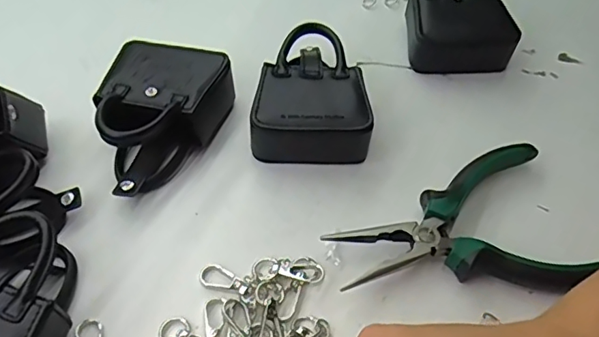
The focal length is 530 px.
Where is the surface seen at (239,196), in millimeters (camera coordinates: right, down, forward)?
(-38, 18, 330)

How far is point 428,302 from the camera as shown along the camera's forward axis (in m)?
0.29

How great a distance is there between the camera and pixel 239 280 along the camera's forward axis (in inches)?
11.47

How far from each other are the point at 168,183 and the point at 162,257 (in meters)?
0.05

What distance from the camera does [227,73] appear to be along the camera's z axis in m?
0.36

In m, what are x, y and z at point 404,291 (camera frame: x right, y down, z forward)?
(0.059, 0.069, 0.295)

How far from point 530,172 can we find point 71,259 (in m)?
0.29

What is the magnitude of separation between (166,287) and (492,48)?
28.3 centimetres

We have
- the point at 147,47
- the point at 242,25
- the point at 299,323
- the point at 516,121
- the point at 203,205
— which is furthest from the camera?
the point at 242,25

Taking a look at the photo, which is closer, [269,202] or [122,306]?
[122,306]

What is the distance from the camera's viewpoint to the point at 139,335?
27.2 cm

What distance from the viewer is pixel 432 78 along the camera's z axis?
405 millimetres

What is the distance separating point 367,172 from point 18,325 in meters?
0.21

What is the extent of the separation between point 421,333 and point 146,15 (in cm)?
54.2

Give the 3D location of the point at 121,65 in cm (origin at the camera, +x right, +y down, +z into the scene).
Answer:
(-11.8, -6.8, 34.9)

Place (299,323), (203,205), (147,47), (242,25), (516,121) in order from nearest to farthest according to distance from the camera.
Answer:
(299,323) < (203,205) < (147,47) < (516,121) < (242,25)

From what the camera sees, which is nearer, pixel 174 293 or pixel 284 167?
pixel 174 293

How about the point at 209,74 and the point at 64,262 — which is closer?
the point at 64,262

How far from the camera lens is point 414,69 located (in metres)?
0.41

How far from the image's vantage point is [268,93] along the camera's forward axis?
339mm

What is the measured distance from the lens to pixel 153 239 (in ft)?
1.02

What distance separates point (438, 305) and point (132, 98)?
21.8 centimetres

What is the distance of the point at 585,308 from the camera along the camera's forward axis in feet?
0.68
